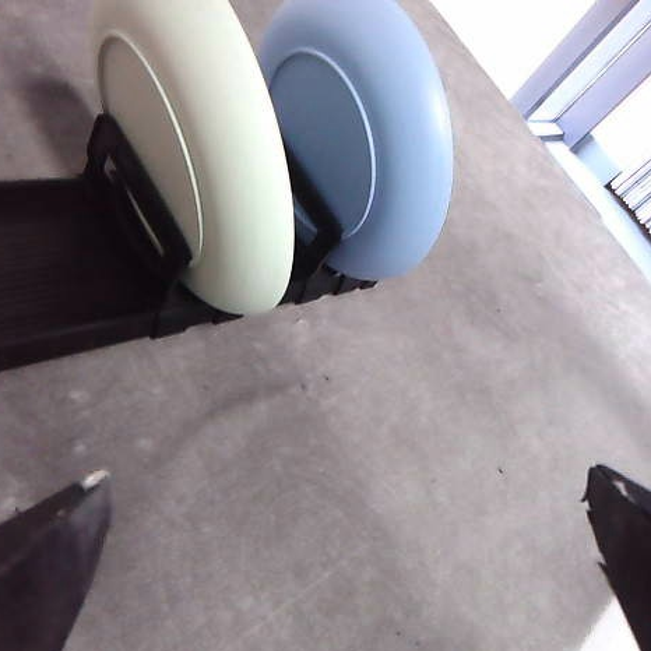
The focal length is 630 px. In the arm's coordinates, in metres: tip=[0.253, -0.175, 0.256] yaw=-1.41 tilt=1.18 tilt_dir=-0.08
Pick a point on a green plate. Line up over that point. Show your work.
Green plate: at (207, 154)
Spot straight below the gripper: below the picture
Offset right in the picture ~ -0.036 m
Offset up in the picture ~ 0.188 m
Picture right, in the arm's axes = (cos(yaw), sin(yaw)) = (cos(-1.41), sin(-1.41)) = (0.160, -0.987)
Picture up, in the arm's axes = (-sin(yaw), cos(yaw)) = (0.987, 0.160)
Move = offset right * picture right + offset up * picture up = -0.036 * (0.160, -0.987) + 0.188 * (0.987, 0.160) = (0.180, 0.066) m
Goal = tip + move = (0.253, -0.175) + (0.180, 0.066) = (0.433, -0.109) m
Length of the move = sqrt(0.180**2 + 0.066**2) = 0.192 m
Lined up already (within 0.02 m)? 0.192 >= 0.02, so no
